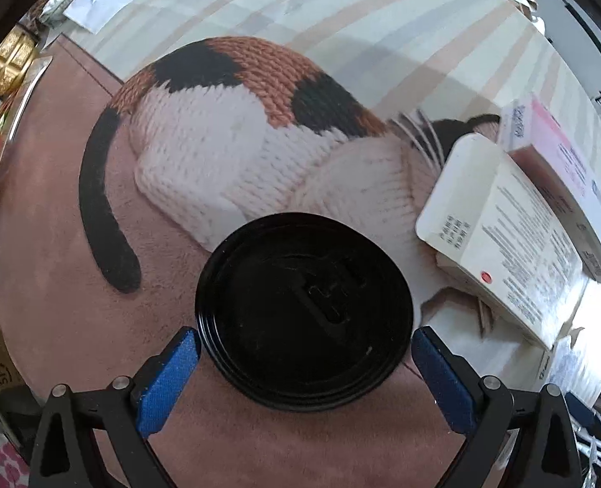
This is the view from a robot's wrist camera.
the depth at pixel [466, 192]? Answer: approx. 10.8 cm
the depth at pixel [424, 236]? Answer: approx. 11.4 cm
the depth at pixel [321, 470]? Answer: approx. 12.2 cm
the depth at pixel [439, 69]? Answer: approx. 12.2 cm
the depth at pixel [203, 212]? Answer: approx. 12.1 cm
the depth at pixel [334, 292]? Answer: approx. 11.7 cm
